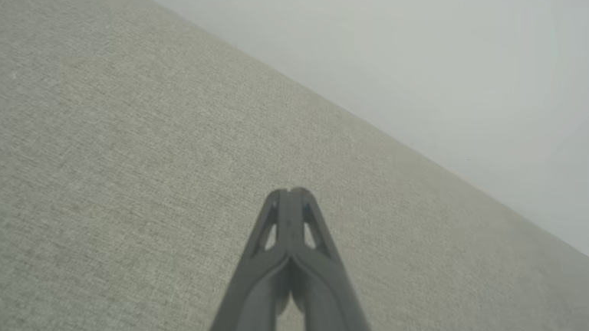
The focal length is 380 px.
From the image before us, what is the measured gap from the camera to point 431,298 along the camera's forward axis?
281mm

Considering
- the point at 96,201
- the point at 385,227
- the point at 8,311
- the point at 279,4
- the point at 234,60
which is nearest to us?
the point at 8,311

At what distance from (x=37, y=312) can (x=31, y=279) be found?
16 mm

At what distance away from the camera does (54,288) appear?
16.8 cm

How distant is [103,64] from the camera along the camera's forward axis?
0.290m

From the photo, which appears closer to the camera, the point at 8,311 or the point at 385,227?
the point at 8,311

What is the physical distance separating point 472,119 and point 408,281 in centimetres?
47.3

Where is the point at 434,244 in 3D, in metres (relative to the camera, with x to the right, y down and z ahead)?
(0.128, 0.072, 0.336)

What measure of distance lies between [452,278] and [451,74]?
415mm

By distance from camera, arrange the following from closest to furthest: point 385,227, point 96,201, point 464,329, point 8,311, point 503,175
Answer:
1. point 8,311
2. point 96,201
3. point 464,329
4. point 385,227
5. point 503,175

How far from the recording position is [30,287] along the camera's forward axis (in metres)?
0.164

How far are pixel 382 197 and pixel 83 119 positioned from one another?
25.0 cm

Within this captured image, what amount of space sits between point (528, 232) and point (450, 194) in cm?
14.3

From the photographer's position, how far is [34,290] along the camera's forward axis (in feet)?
0.537

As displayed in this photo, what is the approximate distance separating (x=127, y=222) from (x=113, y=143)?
0.199 ft

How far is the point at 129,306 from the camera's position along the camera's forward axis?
17.8 centimetres

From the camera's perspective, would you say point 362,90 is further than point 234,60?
Yes

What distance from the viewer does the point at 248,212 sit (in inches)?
9.94

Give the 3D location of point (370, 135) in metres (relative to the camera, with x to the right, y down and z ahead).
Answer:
(0.092, -0.037, 0.450)

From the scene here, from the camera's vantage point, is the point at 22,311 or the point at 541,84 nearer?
the point at 22,311

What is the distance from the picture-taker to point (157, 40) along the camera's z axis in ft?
1.175

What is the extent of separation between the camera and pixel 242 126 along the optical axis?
12.70 inches

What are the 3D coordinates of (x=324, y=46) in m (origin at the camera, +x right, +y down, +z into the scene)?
(0.049, -0.196, 0.616)
